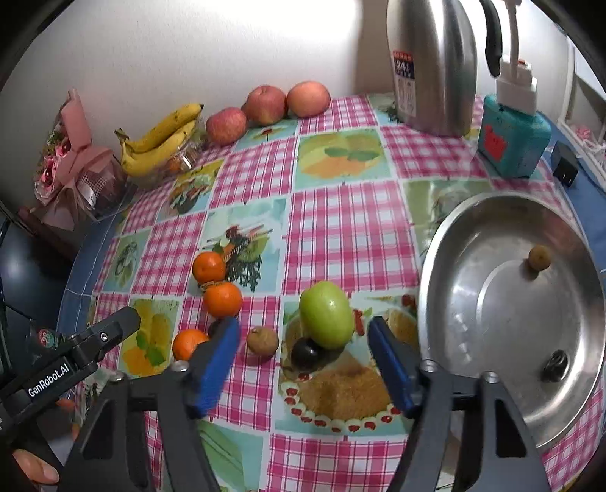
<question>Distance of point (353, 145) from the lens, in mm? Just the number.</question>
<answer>271</answer>
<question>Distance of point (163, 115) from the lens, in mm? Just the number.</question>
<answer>377</answer>
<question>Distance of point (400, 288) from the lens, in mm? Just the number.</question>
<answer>178</answer>
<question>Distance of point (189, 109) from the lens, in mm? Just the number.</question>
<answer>324</answer>
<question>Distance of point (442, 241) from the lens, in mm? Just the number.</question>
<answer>152</answer>
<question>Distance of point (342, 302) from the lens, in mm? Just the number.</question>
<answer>157</answer>
